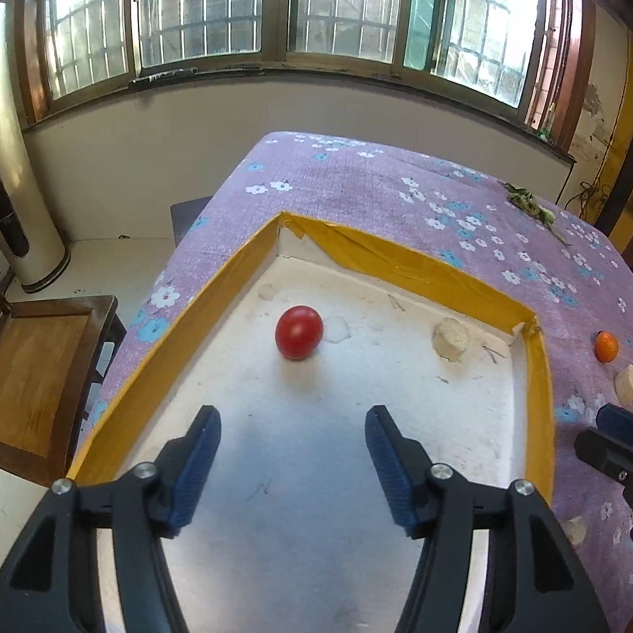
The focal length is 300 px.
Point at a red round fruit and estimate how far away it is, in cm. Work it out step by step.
Location: (300, 328)
Edge pixels: (299, 305), (299, 359)
Size in the image = 359 - 305 = 54 px
Real size ≈ 3.2 cm
Distance = focal length * real size / size in the image = 300 * 3.2 / 54 = 17.8 cm
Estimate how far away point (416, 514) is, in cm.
6.3
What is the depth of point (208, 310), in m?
0.18
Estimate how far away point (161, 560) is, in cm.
4.9
